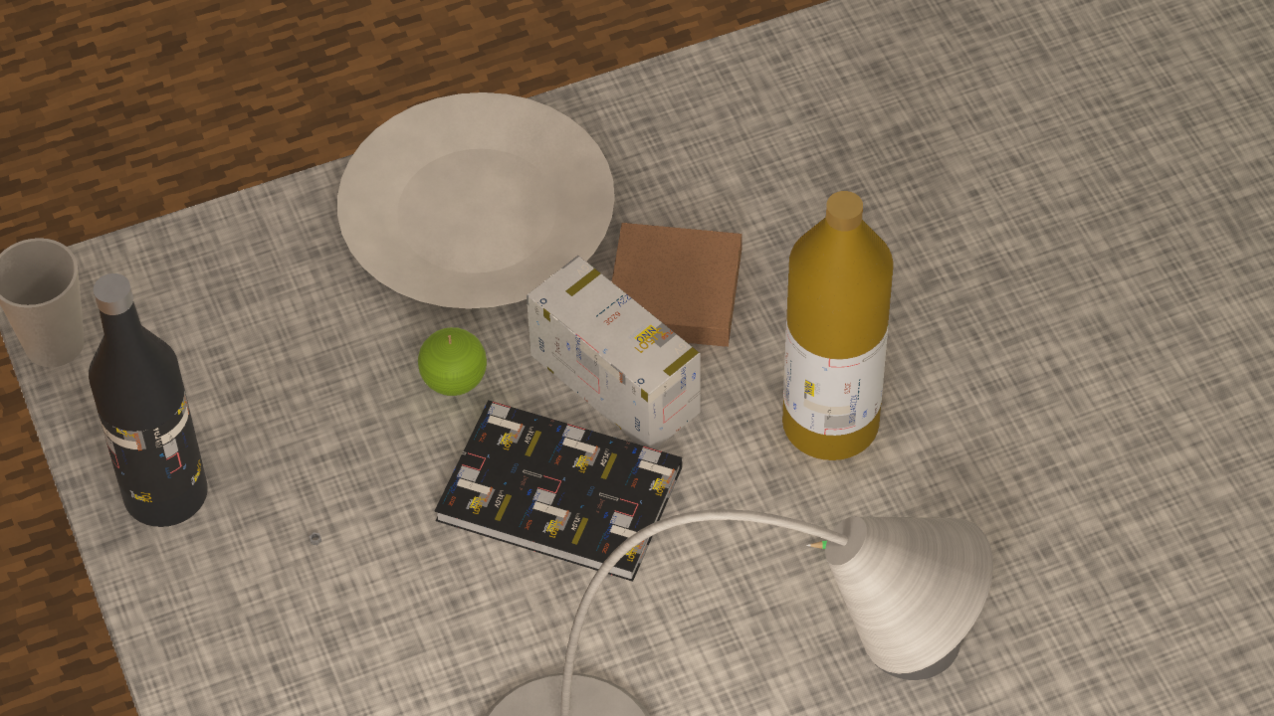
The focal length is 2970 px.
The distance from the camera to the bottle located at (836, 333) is 2.51 m.
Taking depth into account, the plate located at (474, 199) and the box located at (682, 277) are 0.23 m apart.
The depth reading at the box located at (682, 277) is 2.75 m.
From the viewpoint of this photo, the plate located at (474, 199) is 2.84 m away.
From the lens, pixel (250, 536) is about 2.63 m away.
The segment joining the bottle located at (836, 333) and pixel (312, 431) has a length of 0.51 m.
